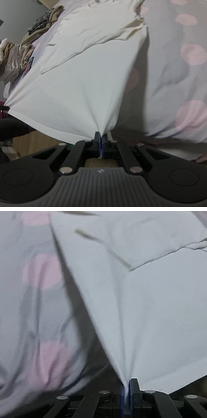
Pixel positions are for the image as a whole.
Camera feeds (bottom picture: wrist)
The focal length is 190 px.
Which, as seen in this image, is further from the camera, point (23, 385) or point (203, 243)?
point (203, 243)

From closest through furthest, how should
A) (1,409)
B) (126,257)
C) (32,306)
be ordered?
1. (1,409)
2. (32,306)
3. (126,257)

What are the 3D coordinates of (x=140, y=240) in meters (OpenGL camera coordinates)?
(0.074, 0.158, -0.377)

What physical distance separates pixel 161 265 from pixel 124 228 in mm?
113

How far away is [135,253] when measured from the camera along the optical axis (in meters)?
0.35

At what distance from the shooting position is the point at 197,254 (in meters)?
0.44

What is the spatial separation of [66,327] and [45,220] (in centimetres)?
22.8

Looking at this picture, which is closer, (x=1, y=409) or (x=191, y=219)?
(x=1, y=409)

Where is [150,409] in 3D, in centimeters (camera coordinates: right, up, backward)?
(2.4, -5.0, -9.0)

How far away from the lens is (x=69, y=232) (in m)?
0.32

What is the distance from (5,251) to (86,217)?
0.17 metres

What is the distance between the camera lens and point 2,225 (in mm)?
300

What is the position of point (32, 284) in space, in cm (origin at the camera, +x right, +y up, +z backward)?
(-10.4, 4.5, -26.6)

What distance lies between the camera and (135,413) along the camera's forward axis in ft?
0.30

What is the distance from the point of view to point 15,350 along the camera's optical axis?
22.2 cm

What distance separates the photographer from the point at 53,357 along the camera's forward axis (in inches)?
9.27

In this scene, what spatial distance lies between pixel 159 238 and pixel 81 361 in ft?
1.07

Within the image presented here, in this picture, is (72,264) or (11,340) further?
(72,264)

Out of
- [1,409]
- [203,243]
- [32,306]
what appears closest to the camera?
[1,409]

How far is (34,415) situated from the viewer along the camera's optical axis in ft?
0.25

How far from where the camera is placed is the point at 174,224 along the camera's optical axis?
470 millimetres

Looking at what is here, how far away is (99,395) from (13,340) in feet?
0.57

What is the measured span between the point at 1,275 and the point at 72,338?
0.15 metres
